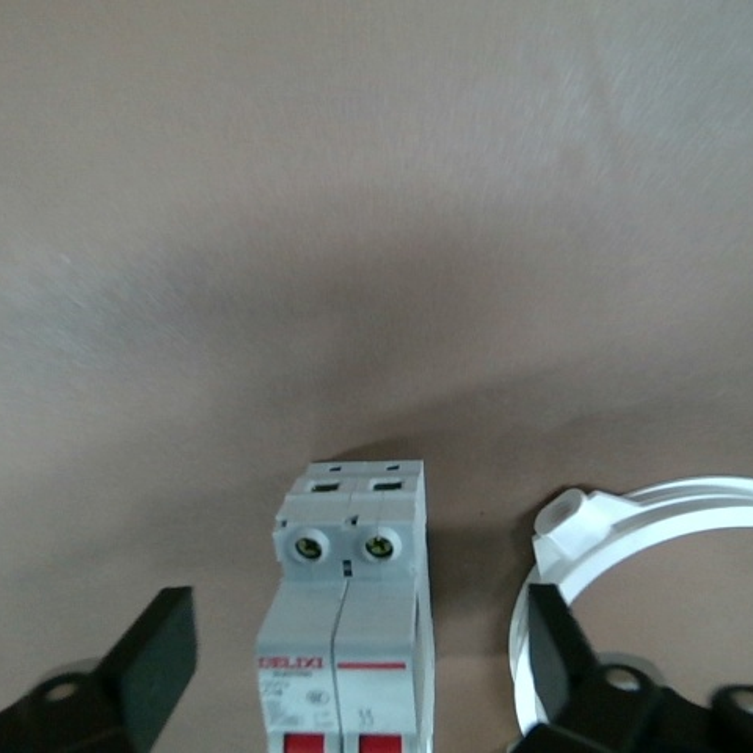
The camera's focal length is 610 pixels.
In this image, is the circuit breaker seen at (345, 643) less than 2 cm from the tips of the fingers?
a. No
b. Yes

a

